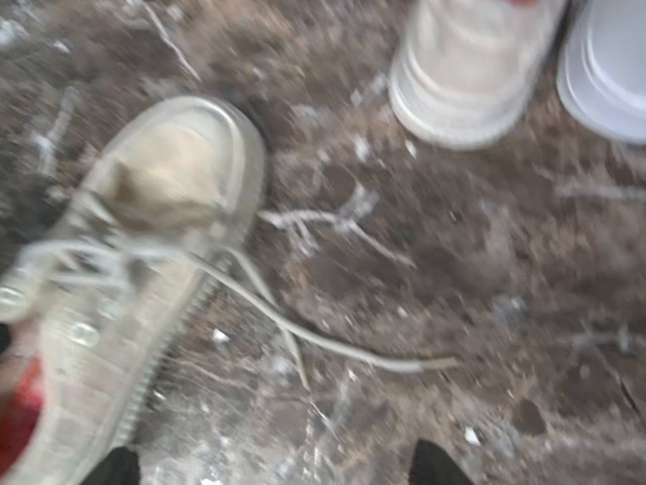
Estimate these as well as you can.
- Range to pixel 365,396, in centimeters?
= 24.8
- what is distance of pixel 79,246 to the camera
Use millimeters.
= 193
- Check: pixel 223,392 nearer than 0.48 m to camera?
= Yes.
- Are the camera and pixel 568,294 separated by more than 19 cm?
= Yes.
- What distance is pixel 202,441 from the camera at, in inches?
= 9.7
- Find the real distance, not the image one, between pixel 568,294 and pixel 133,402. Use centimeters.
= 23.9
